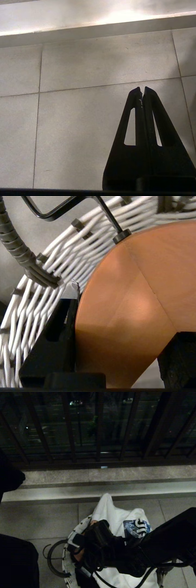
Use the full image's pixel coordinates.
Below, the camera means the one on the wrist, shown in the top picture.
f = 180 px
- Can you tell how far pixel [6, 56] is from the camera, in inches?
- Maybe 35.5 in.
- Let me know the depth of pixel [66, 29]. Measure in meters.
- Depth: 0.798 m.
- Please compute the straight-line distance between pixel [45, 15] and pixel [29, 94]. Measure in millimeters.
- Around 328 mm.
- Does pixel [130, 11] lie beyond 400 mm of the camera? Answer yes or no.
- Yes
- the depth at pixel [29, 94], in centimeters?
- Close to 81.8 cm.
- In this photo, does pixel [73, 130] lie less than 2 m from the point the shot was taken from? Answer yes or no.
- Yes
